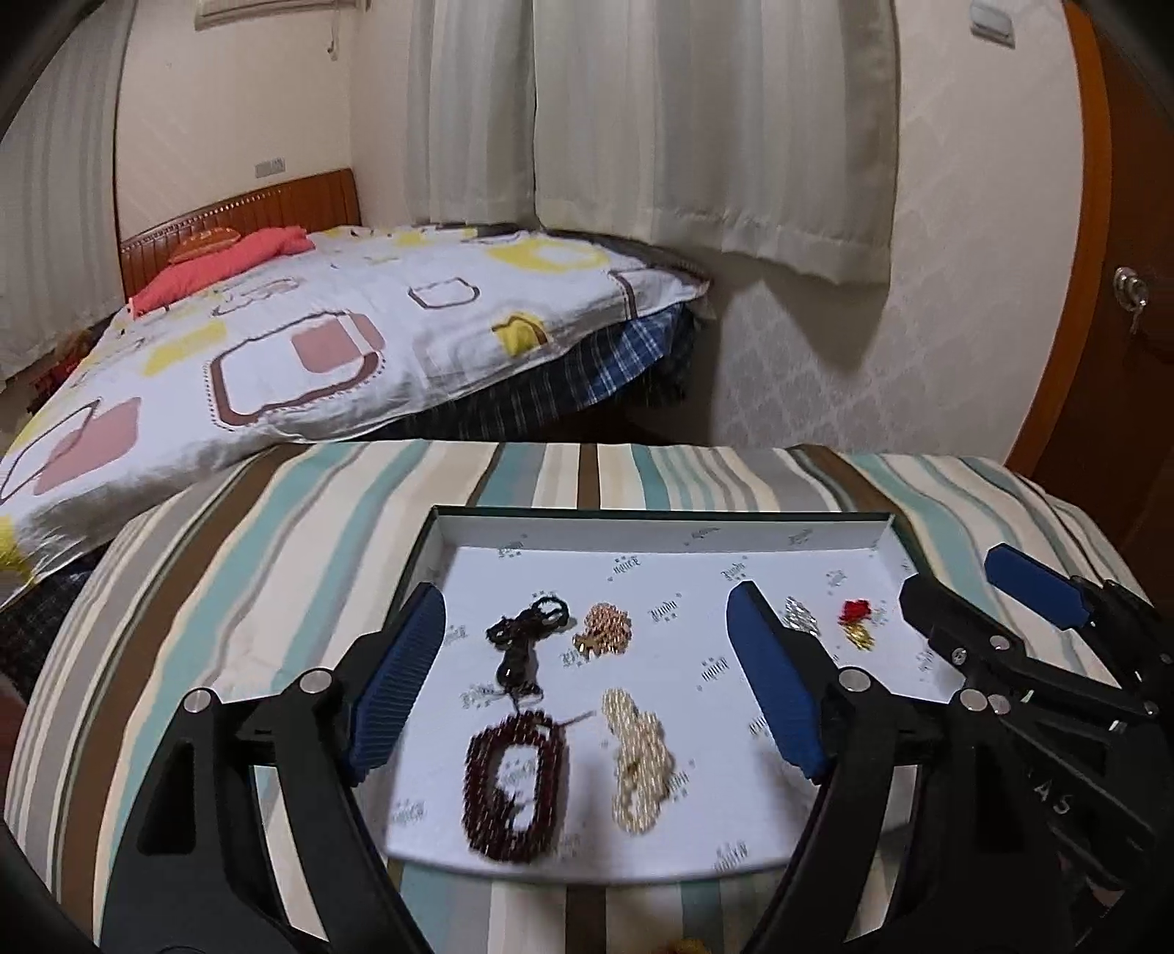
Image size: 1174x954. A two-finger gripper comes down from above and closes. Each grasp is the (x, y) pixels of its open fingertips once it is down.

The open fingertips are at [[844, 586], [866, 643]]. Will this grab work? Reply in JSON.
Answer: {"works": true}

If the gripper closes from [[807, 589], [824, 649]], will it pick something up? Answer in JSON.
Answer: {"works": false, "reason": "misses"}

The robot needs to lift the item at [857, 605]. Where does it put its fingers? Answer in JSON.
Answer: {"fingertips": [[848, 594], [861, 636]]}

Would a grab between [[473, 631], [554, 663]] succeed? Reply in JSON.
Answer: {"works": true}

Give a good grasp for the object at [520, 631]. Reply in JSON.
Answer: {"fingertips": [[475, 627], [553, 656]]}

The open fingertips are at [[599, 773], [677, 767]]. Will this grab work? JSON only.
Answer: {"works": true}

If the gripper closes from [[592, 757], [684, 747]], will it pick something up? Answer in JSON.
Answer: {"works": true}

